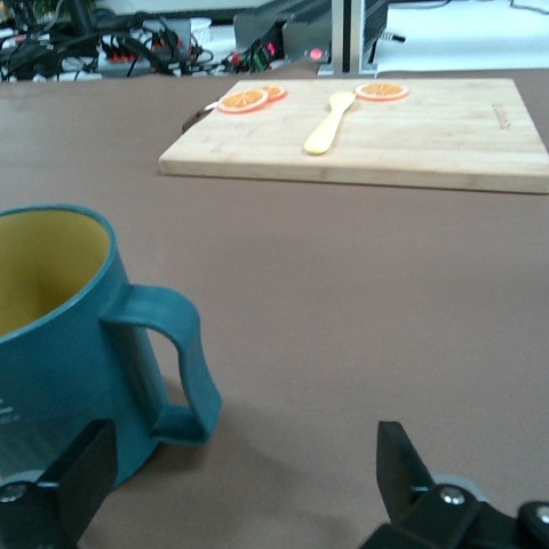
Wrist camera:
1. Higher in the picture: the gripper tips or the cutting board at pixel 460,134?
the cutting board at pixel 460,134
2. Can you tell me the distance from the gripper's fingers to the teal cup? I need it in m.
0.084
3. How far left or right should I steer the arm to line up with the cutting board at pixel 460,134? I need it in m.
0.176 to the right
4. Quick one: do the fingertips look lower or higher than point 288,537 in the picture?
higher
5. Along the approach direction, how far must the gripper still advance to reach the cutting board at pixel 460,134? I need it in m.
0.246
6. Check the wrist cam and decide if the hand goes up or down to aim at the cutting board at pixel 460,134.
up
